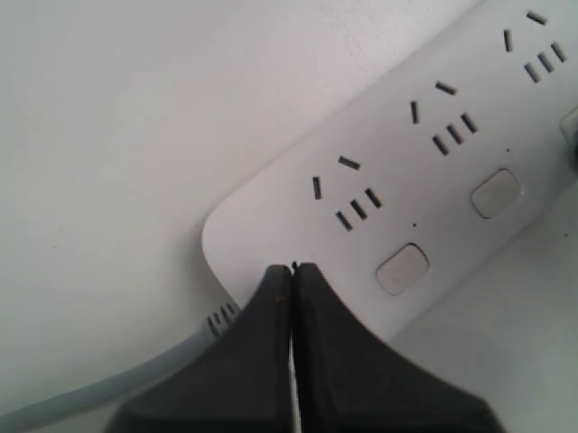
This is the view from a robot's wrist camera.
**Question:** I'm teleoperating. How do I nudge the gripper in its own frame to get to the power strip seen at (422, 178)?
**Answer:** right: 0.044 meters, up: 0.024 meters, forward: 0.043 meters

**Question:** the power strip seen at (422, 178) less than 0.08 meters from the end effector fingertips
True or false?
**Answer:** true

